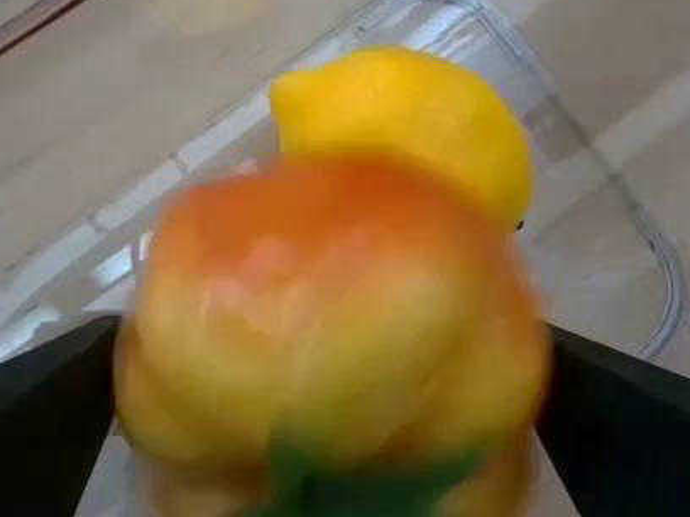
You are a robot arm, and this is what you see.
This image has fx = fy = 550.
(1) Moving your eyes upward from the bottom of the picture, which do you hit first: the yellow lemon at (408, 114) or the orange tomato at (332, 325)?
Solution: The orange tomato.
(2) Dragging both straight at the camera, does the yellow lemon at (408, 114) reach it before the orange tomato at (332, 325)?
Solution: No.
